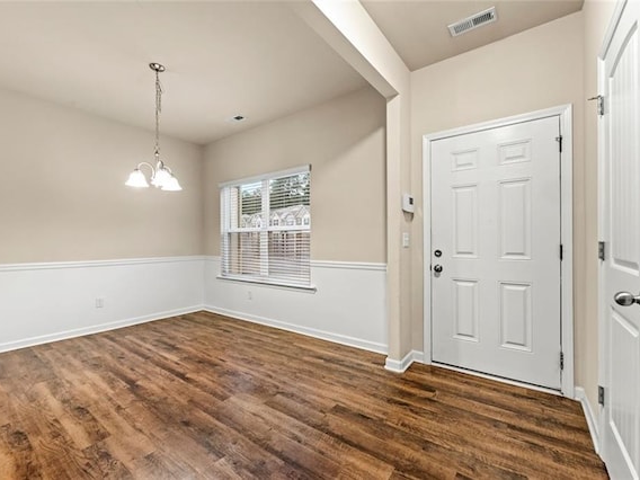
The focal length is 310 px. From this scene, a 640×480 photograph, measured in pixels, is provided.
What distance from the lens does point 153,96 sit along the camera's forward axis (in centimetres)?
349

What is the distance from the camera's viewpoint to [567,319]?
2.30 m

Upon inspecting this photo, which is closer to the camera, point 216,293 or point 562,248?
point 562,248

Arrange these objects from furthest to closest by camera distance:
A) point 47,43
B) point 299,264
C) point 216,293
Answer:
point 216,293, point 299,264, point 47,43

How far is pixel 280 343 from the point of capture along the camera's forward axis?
349 centimetres

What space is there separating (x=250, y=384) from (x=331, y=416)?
2.56ft

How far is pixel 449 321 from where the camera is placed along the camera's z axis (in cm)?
279

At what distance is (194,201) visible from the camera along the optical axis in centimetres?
511

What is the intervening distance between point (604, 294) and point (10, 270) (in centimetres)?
511

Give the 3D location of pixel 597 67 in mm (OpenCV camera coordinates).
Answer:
(1561, -973, 1781)

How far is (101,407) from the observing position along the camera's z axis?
217 cm

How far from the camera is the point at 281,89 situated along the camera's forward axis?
11.0ft

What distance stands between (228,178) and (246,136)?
701 mm

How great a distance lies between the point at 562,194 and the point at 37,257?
519 cm

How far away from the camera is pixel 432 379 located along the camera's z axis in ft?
8.47

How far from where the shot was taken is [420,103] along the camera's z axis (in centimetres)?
294

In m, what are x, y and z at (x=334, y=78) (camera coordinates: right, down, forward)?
(0.14, -1.63, 3.13)

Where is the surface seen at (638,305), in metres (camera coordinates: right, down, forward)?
(1.19, 0.25, 1.19)

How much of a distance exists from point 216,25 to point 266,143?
1937 mm

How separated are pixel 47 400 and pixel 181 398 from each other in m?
0.99

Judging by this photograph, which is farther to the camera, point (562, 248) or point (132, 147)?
point (132, 147)

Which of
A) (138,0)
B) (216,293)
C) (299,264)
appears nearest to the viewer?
(138,0)
